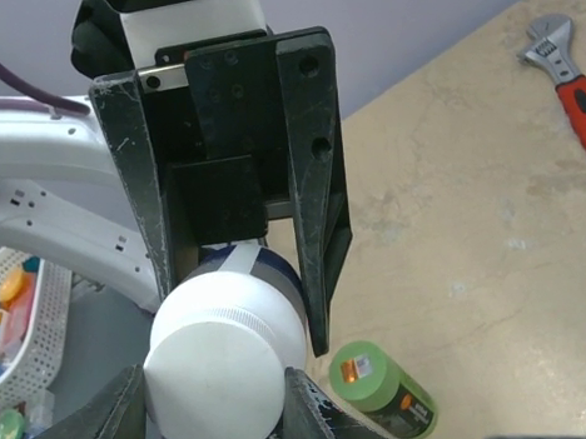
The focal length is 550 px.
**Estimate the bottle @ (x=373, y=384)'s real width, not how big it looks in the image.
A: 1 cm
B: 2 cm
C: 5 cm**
C

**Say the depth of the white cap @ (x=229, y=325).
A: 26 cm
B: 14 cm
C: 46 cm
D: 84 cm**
B

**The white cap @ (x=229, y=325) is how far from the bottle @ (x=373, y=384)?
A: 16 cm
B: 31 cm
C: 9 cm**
B

